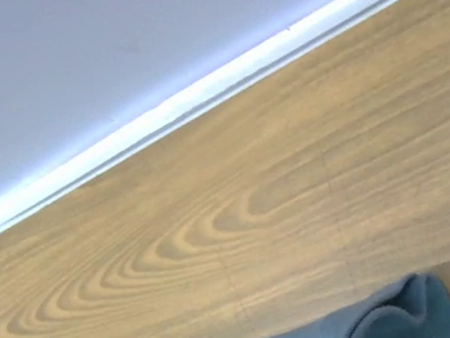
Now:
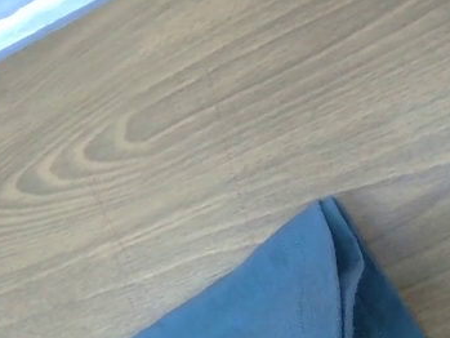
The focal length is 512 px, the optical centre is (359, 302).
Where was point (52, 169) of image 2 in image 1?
[185, 238]
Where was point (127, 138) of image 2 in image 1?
[249, 211]
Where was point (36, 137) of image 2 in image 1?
[173, 210]
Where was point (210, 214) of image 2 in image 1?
[322, 281]
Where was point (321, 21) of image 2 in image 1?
[426, 104]
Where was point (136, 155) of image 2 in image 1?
[257, 226]
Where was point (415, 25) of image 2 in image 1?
out of view
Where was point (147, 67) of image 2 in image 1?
[269, 149]
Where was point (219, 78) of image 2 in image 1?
[332, 157]
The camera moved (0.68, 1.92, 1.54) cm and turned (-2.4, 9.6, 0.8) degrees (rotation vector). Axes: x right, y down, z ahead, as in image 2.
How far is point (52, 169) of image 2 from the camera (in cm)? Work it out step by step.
Same point in image 1: (185, 238)
Lens distortion: too large to triangulate
Depth by eye ≈ 24.3 cm
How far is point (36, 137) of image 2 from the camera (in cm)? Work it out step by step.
Same point in image 1: (173, 210)
Lens distortion: too large to triangulate
Depth by eye ≈ 24.4 cm
